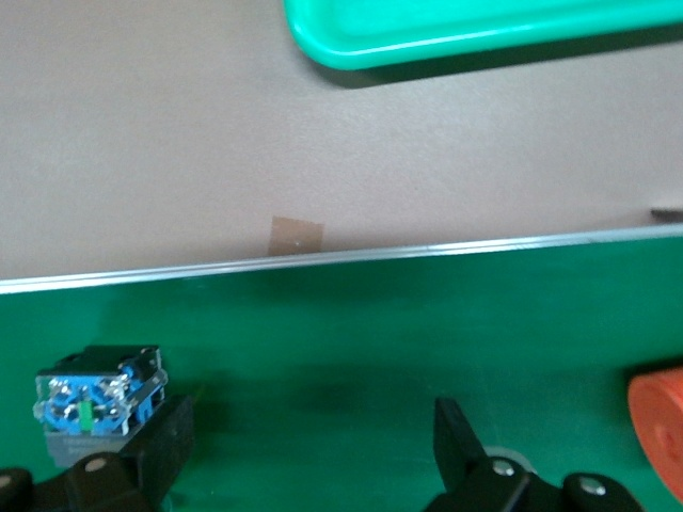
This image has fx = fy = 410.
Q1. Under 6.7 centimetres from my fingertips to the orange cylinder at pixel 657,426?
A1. no

